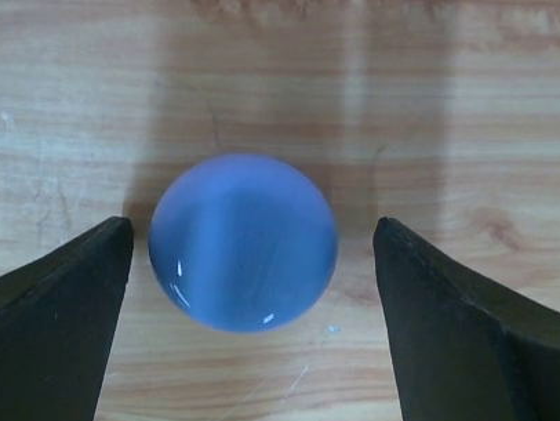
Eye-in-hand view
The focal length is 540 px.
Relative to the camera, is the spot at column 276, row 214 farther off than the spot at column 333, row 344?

No.

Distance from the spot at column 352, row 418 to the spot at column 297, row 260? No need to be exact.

Around 0.08 meters.

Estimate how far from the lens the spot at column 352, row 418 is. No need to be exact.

0.18 meters or so.

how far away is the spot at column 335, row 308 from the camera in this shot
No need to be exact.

Depth: 0.17 meters.

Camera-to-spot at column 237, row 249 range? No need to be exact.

Maybe 0.13 meters.

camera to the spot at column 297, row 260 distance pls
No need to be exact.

Close to 0.13 meters.

